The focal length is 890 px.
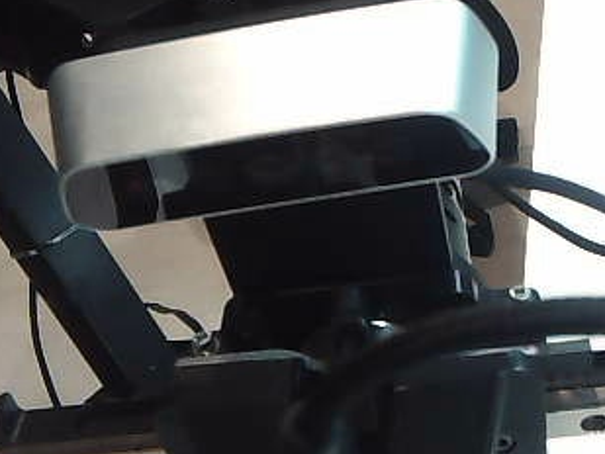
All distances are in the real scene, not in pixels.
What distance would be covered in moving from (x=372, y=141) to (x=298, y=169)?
0.048ft

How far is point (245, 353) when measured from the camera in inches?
7.90

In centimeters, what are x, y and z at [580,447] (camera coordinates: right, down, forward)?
(18.8, 14.9, 59.7)

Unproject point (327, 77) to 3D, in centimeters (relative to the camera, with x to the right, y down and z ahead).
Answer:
(0.4, -2.5, 14.6)

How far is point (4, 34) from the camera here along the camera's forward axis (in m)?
0.396

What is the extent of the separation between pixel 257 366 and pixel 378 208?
0.140ft

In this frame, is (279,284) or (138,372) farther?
(138,372)

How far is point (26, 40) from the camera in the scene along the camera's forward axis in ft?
1.264

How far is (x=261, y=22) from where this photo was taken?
0.502 feet

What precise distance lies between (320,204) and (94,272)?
35.7 cm

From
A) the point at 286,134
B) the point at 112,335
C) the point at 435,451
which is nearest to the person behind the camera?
the point at 286,134

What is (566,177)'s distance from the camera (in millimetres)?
838

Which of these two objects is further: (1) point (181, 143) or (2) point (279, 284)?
(2) point (279, 284)

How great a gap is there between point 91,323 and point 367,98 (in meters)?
0.402

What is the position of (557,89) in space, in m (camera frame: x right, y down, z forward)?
(0.285, -0.154, 0.973)

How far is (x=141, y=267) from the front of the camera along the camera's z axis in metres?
2.143

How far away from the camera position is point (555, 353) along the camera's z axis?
0.196m

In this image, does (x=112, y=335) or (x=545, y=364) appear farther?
(x=112, y=335)

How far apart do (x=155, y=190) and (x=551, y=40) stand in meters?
0.987

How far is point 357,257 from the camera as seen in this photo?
0.205 m

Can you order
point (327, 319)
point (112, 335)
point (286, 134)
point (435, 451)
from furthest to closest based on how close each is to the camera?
1. point (112, 335)
2. point (327, 319)
3. point (435, 451)
4. point (286, 134)

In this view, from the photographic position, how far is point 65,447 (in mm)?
217

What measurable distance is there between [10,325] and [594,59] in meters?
1.547
